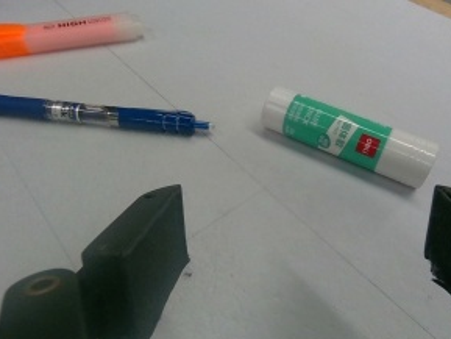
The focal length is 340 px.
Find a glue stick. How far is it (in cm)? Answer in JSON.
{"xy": [378, 147], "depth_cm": 17.7}
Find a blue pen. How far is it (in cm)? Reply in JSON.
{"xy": [134, 119], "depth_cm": 19.6}
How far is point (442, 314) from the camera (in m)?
0.144
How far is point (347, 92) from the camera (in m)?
0.244
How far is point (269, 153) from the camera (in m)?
0.198
